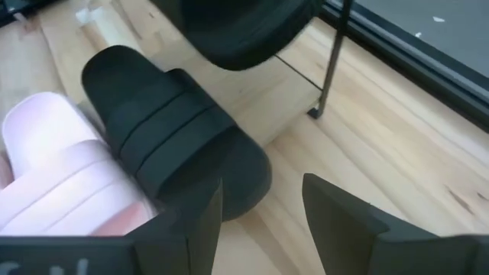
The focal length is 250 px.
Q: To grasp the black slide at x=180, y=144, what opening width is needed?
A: 88 millimetres.
